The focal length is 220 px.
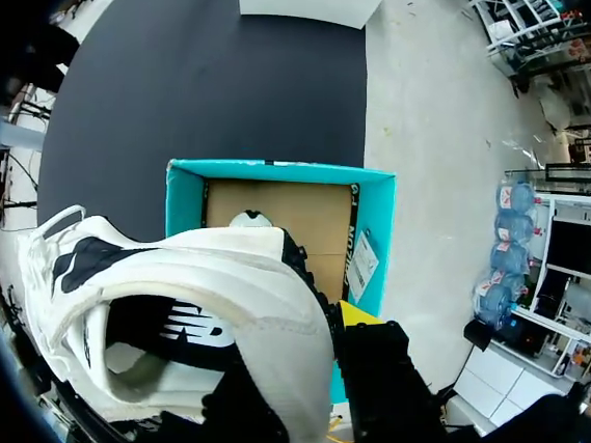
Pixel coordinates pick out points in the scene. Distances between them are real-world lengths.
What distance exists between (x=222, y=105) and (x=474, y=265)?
2.090 m

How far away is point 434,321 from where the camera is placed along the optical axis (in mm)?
1415

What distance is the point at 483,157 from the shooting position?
1.326 meters

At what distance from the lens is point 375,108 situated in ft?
3.884

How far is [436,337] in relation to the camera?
1445mm

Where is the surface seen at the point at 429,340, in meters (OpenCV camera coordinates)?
(1.138, 1.063, 1.436)

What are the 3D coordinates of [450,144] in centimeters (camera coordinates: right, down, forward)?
(115.1, -59.5, 127.3)

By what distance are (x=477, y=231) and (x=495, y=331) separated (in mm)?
1111

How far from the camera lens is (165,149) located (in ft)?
1.182

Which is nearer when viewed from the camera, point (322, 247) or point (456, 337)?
point (322, 247)

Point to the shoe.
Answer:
(183,320)

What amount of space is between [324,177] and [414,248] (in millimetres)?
1270

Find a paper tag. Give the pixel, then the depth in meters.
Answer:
[363,266], 0.327 meters

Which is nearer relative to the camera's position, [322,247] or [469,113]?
[322,247]

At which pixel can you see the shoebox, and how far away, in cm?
(276, 211), 39.2 cm

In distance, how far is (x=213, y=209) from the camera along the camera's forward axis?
0.376 m

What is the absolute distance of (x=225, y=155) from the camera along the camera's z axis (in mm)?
377

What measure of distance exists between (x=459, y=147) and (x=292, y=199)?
5.411 ft

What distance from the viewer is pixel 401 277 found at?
1.320 meters

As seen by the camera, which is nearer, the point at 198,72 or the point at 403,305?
the point at 198,72
